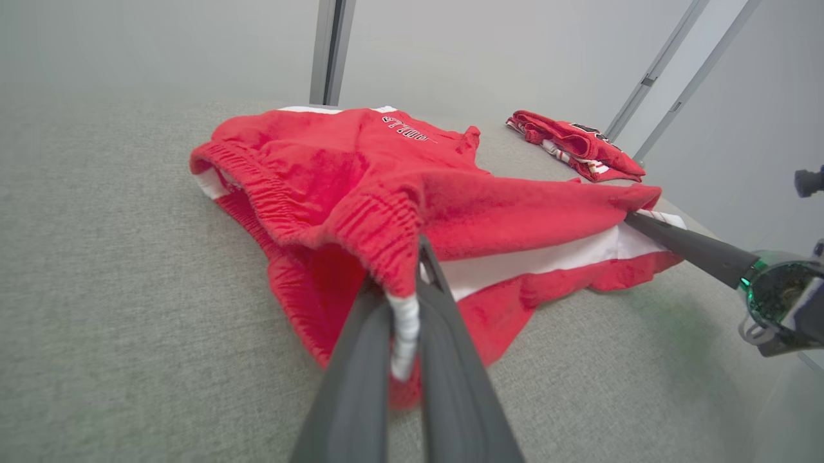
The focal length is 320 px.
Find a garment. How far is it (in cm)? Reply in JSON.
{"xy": [573, 142], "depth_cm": 45.6}
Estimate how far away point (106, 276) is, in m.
0.145
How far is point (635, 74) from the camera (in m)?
1.090
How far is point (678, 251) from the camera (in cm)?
23.4
